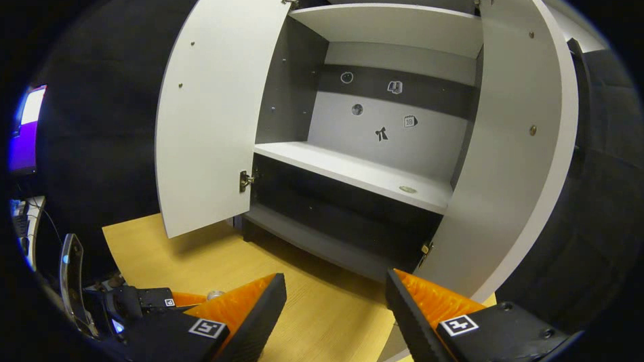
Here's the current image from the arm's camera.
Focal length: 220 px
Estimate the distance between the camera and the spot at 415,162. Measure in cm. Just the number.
57.3
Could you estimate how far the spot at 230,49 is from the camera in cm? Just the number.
34.8
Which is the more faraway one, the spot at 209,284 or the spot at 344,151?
spot at 344,151
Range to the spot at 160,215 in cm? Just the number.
65.2
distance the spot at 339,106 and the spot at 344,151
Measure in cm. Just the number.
16.5
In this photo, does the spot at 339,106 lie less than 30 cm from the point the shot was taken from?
no
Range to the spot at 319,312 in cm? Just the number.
44.1
